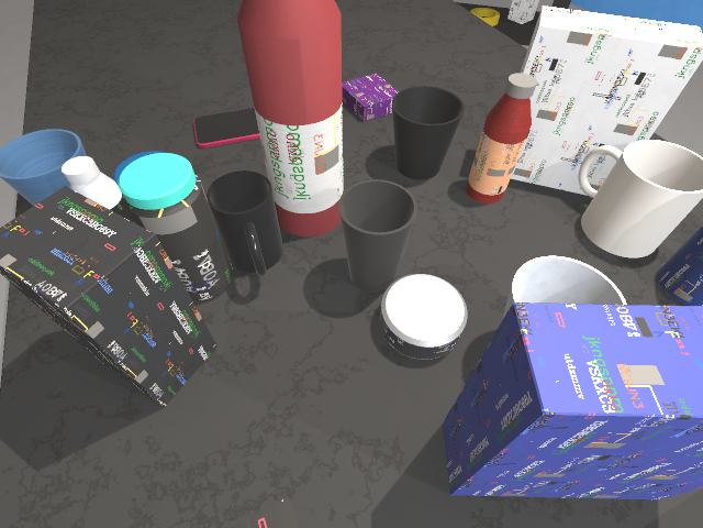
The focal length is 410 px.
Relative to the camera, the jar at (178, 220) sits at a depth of 13.8 in.
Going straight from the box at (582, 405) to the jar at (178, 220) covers 12.5 in.
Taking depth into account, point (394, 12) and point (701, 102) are 75.8 in apart.
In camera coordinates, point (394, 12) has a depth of 36.4 in.
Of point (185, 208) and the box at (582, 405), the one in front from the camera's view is the box at (582, 405).
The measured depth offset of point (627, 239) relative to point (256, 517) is 5.8 in.
